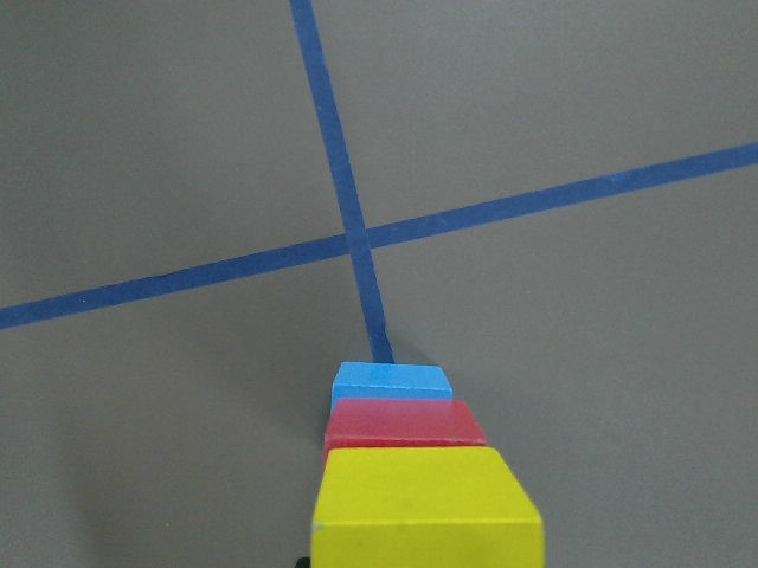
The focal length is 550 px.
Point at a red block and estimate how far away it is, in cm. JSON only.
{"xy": [361, 423], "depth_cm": 18.9}
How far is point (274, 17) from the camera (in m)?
0.261
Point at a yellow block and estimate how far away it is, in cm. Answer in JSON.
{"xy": [396, 508], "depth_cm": 13.0}
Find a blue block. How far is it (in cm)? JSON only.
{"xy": [359, 379], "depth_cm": 23.0}
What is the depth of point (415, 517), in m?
0.126
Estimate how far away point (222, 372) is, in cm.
27.0
